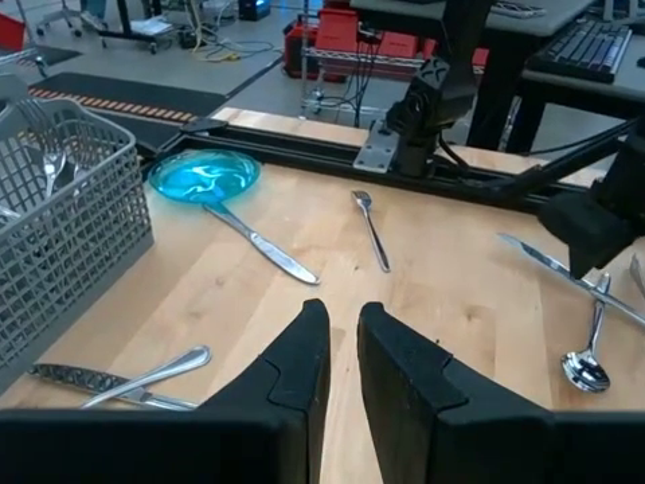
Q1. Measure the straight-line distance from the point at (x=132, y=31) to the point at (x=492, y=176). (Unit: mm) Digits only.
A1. 3896

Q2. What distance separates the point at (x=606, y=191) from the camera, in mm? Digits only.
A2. 399

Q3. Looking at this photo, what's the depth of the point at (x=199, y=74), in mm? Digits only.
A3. 3257

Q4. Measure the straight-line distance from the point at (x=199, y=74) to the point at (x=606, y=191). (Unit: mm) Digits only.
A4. 3324

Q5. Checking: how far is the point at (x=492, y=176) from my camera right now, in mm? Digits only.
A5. 635

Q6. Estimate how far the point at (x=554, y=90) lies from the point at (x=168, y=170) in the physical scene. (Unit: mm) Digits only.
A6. 762

